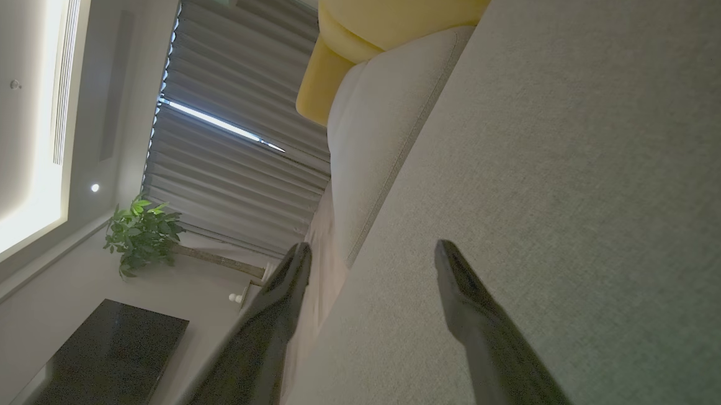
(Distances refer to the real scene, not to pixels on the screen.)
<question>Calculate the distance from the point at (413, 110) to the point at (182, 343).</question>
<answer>294.7 cm</answer>
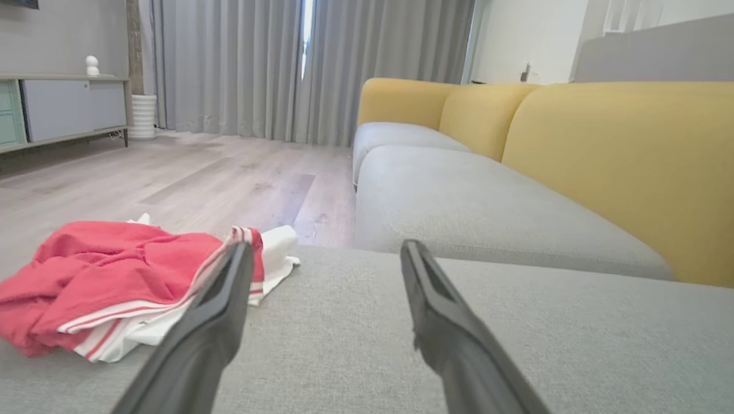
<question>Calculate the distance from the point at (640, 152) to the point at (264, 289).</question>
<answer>96.3 cm</answer>
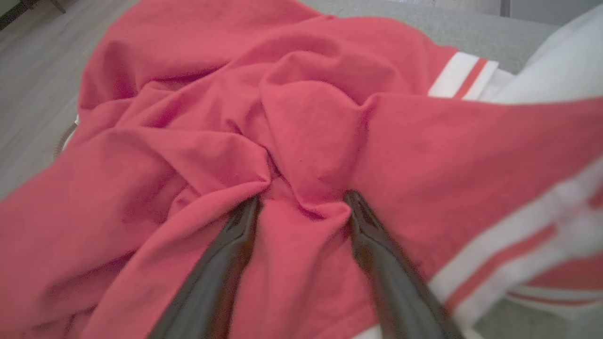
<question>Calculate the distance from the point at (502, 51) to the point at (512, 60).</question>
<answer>1.0 cm</answer>
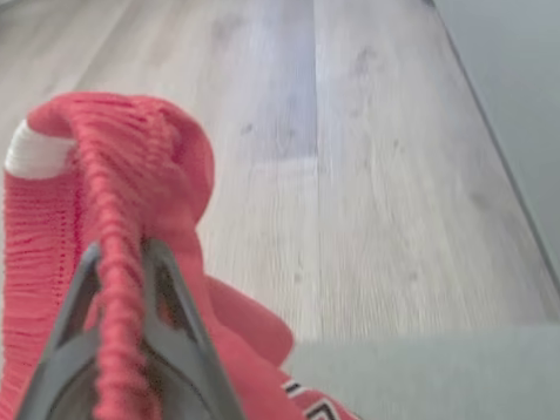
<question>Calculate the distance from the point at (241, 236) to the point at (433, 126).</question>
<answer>44.1 cm</answer>
